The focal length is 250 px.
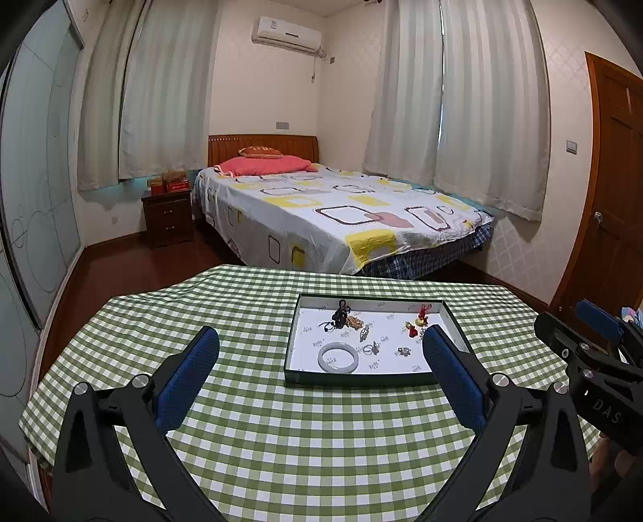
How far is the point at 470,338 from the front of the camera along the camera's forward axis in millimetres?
446

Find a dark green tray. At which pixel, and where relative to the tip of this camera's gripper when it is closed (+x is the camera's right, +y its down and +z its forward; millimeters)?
[358, 381], offset (55, 150, 209)

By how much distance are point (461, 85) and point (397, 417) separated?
2098mm

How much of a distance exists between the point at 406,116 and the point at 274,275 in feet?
6.224

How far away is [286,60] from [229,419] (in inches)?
127.19

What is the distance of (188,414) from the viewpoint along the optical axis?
10.45 inches

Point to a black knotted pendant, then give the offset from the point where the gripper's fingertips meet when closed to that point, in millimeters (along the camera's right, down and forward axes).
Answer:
[340,312], offset (39, 77, 378)

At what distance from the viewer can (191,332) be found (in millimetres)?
423

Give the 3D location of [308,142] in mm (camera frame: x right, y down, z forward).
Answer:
(-168, -1446, 2828)

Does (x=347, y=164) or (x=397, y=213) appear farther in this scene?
(x=347, y=164)

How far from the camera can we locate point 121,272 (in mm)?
1455

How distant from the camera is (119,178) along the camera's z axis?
5.165ft

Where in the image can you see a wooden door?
(615, 192)

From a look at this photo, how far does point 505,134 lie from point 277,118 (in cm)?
234.9

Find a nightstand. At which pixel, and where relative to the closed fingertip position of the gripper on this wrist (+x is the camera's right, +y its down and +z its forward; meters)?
[166, 218], offset (-1.358, -0.393, 1.709)

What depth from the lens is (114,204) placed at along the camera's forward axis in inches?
67.58

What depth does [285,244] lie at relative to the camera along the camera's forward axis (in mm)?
959

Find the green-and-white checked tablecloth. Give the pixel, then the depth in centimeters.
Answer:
(306,438), 26.4 centimeters

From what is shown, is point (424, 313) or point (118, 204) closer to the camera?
point (424, 313)

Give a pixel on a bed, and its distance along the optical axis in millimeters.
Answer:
(333, 216), 930 millimeters

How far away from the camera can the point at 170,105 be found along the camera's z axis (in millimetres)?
1649

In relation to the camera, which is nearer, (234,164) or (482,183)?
(482,183)

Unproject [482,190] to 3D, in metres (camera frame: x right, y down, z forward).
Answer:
(1.152, -0.490, 1.458)
